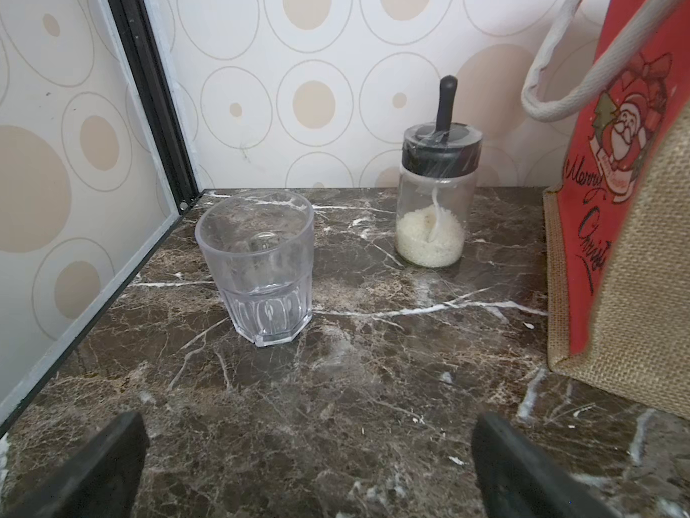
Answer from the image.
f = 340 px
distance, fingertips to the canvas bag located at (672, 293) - 197 mm
